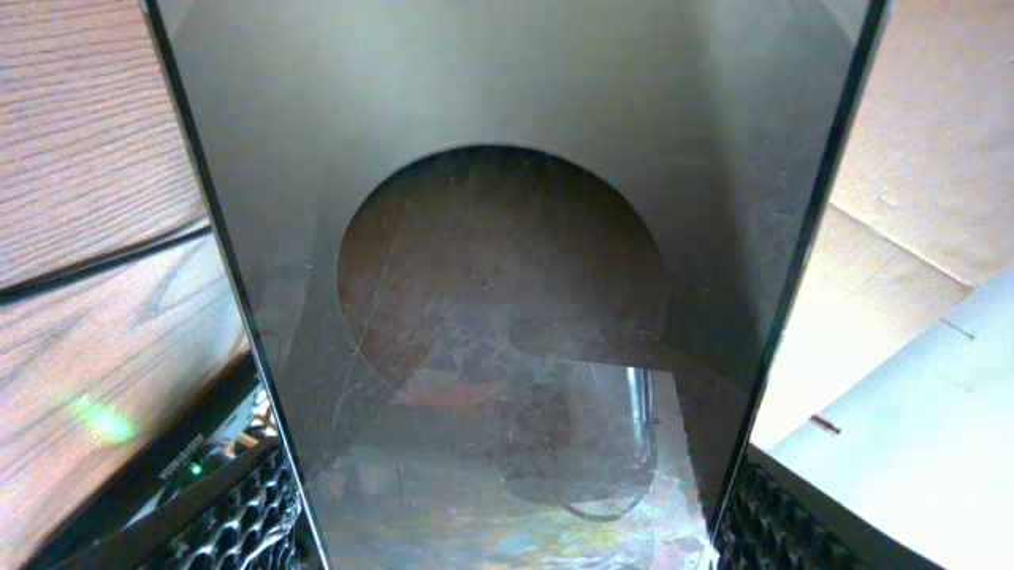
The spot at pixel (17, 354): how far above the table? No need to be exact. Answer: 0cm.
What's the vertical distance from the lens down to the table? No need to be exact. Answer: 16cm.
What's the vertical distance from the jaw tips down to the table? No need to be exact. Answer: 18cm.
